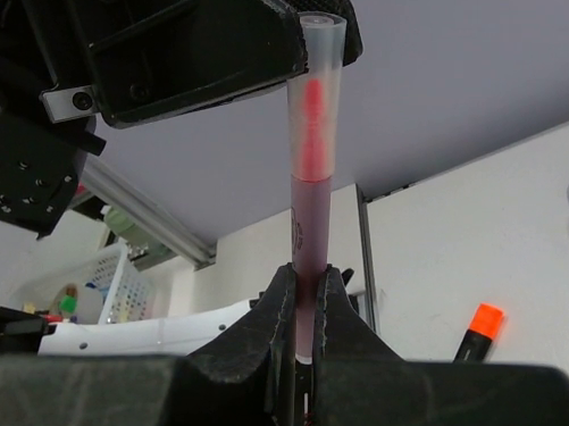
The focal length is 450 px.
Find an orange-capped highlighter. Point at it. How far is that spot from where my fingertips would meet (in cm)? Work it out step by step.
Where the fingertips would meet: at (311, 276), depth ~ 14.9 cm
Orange-capped highlighter: at (485, 325), depth ~ 45.1 cm
Forward = object depth - fingertip depth = 45.1 - 14.9 = 30.2 cm
Right of the fingertips ~ 16.6 cm
Down from the fingertips ~ 8.7 cm
Distance = sqrt(forward**2 + right**2 + down**2) = sqrt(30.2**2 + 16.6**2 + 8.7**2) = 35.5 cm
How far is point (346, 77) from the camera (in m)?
0.557
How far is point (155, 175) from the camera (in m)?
0.651
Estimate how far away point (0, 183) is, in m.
0.239
